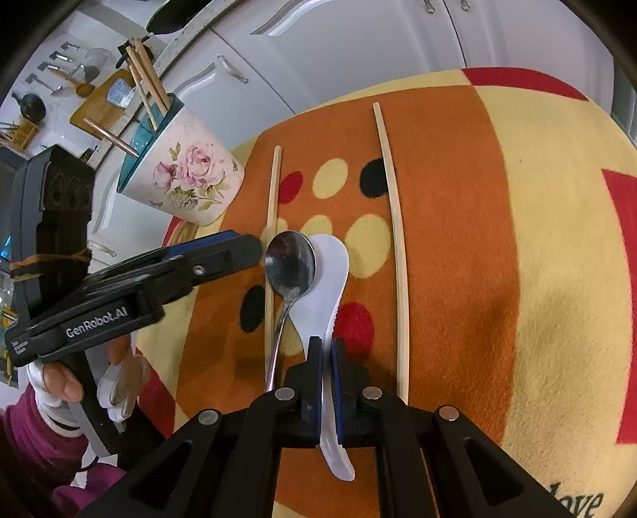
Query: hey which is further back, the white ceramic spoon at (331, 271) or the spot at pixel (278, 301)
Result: The spot at pixel (278, 301)
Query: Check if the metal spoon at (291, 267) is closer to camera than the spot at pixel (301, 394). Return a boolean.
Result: False
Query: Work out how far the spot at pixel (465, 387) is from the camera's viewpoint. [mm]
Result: 89 mm
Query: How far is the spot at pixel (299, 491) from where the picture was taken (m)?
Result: 0.107 m
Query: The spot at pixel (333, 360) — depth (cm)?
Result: 10.0 cm
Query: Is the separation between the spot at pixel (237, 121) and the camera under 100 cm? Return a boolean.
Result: True
